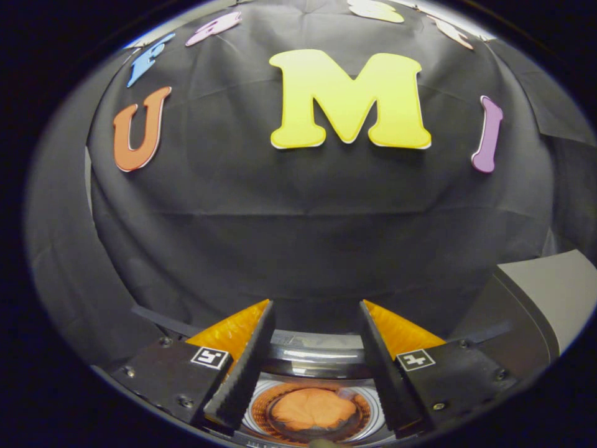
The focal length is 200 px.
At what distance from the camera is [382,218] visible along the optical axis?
1.229 ft

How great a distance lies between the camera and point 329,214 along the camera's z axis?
38.3 centimetres

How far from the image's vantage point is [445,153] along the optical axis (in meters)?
0.301

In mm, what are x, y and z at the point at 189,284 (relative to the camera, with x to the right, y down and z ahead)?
(-333, 202, 513)

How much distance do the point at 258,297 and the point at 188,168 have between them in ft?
1.317

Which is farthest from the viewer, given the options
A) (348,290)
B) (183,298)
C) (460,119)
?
(183,298)

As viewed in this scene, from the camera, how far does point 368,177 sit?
34.5 cm

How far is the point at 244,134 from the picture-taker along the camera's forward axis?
33.5cm

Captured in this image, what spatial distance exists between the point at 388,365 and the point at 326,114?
14.86 inches

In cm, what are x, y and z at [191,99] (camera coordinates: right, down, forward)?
(-24.9, -31.2, 30.4)

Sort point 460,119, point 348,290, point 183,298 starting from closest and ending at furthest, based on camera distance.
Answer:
point 460,119 < point 348,290 < point 183,298

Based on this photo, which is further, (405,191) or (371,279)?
(371,279)

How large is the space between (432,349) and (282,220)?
361mm

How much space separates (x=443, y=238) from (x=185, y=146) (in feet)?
2.076

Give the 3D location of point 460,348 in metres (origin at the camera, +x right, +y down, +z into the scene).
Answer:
(0.072, 0.067, 0.050)

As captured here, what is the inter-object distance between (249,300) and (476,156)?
71.1 centimetres

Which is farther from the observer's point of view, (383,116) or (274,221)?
(274,221)

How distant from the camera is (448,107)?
25.3 centimetres

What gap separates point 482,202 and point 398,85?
368 millimetres

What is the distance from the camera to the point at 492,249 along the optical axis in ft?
1.199

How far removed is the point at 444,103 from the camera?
251 mm

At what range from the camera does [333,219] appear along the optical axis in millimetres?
386

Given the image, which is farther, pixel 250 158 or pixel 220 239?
pixel 220 239
